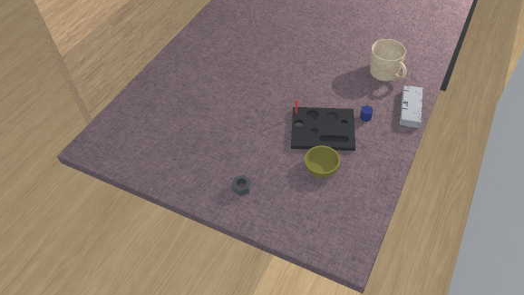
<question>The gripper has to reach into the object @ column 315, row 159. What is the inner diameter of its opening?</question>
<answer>about 74 mm</answer>
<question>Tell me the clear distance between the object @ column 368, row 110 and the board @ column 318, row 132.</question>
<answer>about 17 mm</answer>
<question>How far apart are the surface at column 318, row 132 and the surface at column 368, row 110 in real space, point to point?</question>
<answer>about 141 mm</answer>
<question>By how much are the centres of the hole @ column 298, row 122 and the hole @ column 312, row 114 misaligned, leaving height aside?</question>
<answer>about 44 mm</answer>
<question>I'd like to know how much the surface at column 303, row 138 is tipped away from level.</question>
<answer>about 0°</answer>
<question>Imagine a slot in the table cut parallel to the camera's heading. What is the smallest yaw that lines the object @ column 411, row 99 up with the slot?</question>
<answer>about 17°</answer>
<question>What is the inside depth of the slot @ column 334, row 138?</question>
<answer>about 10 mm</answer>
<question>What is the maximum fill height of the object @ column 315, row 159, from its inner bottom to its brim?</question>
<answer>about 22 mm</answer>
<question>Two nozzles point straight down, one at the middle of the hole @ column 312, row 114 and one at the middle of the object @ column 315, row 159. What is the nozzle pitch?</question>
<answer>about 154 mm</answer>
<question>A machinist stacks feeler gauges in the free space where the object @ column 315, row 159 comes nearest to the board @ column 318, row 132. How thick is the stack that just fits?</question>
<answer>about 10 mm</answer>
